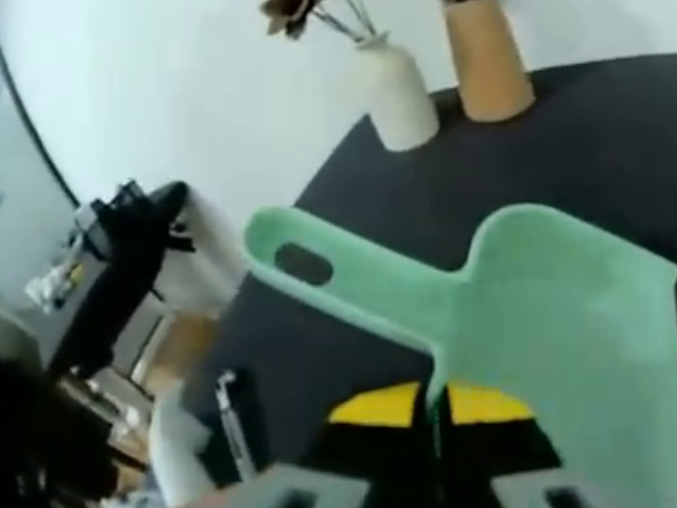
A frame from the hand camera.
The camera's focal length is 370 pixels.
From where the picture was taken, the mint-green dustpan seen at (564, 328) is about 0.13 metres away.
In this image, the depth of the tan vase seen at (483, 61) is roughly 0.31 metres.
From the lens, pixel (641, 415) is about 0.10 metres away.
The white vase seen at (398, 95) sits 0.37 metres from the camera.
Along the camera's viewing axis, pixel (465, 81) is 0.34 metres out.
